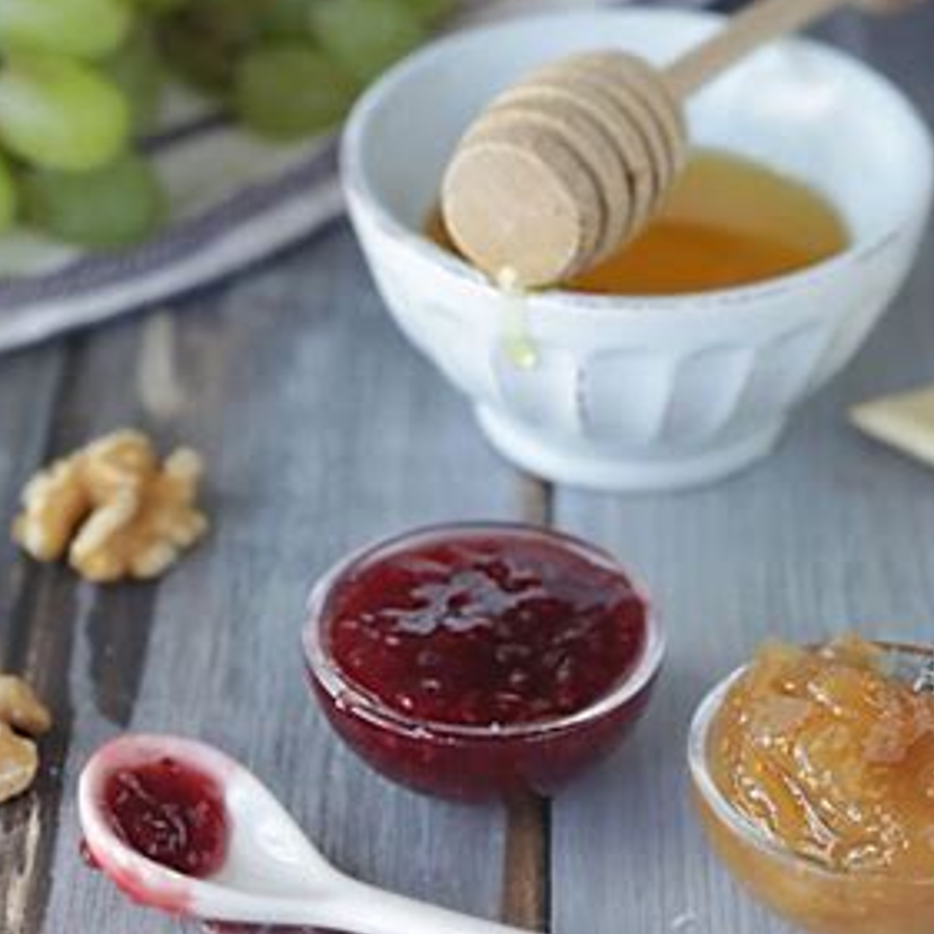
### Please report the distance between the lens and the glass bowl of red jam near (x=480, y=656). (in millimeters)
815 millimeters

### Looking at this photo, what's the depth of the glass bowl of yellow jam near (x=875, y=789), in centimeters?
77.2 centimeters

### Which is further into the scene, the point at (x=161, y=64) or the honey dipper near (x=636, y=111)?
the point at (x=161, y=64)

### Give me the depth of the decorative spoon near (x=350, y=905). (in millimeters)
782 millimeters

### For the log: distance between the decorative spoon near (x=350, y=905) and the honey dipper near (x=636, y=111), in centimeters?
16.9 centimeters

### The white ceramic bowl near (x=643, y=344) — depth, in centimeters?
87.0 centimeters

